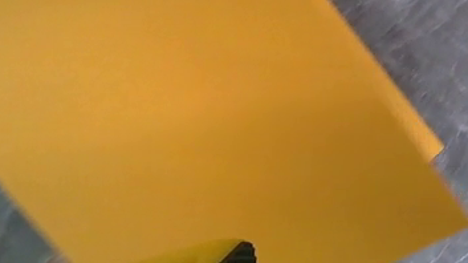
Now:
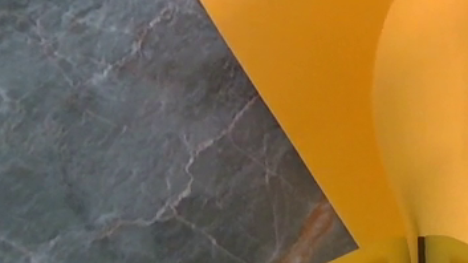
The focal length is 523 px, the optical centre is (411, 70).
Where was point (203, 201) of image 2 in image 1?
out of view
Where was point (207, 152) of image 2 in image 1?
out of view
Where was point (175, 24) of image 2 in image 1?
out of view
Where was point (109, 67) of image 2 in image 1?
out of view
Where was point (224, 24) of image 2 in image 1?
out of view
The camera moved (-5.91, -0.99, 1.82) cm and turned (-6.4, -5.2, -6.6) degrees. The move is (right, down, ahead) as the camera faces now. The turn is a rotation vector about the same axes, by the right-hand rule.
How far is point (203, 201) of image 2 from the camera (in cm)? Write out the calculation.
Same point in image 1: out of view, so can't triangulate
Depth ~ 11.5 cm
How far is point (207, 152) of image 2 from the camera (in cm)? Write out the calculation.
Same point in image 1: out of view, so can't triangulate
Depth ~ 11.5 cm
